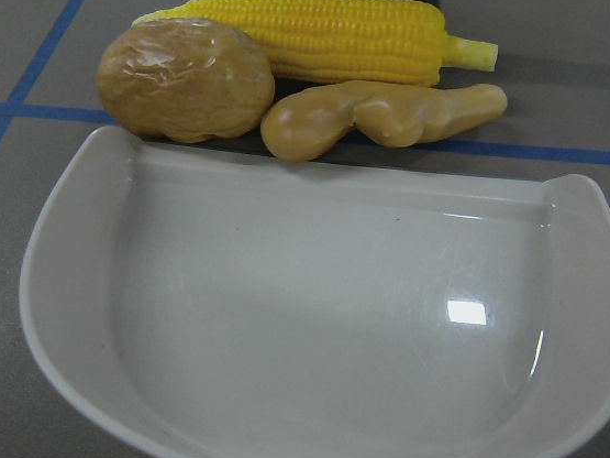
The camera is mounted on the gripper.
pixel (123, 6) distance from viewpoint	35 centimetres
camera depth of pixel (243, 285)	23 centimetres
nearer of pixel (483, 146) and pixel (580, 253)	pixel (580, 253)
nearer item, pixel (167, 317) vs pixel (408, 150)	pixel (167, 317)
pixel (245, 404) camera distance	20 centimetres
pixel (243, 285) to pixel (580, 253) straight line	15 centimetres
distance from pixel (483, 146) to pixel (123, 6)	26 centimetres
